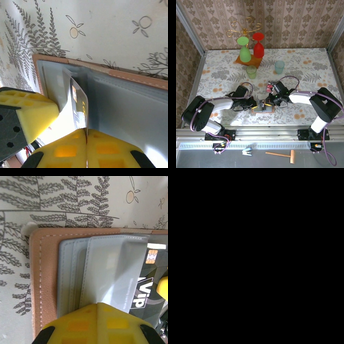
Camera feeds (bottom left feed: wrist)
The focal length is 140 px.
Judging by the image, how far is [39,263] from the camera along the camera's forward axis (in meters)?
0.062

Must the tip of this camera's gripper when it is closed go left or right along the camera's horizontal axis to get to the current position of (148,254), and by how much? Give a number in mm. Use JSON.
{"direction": "right", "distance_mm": 39}

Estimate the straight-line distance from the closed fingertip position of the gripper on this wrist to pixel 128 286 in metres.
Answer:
0.032

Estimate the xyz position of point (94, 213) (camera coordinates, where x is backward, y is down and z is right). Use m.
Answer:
(-0.075, -0.026, 0.006)

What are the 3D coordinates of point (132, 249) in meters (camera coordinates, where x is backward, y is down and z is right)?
(-0.093, -0.007, 0.034)

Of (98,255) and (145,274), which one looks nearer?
(98,255)

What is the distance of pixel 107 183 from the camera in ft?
0.241

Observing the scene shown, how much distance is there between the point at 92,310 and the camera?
7.9cm

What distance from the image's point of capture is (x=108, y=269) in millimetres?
89

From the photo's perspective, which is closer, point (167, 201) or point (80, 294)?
point (80, 294)

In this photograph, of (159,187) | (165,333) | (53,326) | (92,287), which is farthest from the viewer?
(165,333)

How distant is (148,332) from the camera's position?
0.179 feet

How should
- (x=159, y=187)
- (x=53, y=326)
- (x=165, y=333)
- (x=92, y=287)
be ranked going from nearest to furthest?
(x=53, y=326)
(x=92, y=287)
(x=159, y=187)
(x=165, y=333)

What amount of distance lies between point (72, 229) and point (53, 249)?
13 millimetres

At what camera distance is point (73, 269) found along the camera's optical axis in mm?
72

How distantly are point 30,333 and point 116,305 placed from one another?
6.5 cm

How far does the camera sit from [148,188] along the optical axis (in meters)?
0.099

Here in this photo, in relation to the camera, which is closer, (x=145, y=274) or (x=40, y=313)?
(x=40, y=313)

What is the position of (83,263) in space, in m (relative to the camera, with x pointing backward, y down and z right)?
(-0.075, 0.002, 0.000)

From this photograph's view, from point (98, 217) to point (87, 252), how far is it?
2.2 cm

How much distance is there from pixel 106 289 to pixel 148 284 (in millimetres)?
40

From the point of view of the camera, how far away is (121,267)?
0.315 feet

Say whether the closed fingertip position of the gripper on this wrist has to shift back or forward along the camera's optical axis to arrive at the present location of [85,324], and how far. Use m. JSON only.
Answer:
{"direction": "back", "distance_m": 0.028}

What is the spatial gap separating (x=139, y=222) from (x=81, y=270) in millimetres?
66

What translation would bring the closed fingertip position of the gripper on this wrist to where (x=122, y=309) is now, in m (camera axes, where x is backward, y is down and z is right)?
(-0.021, 0.008, 0.024)

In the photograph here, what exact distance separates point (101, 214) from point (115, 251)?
0.025 m

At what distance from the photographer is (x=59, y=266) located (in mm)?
68
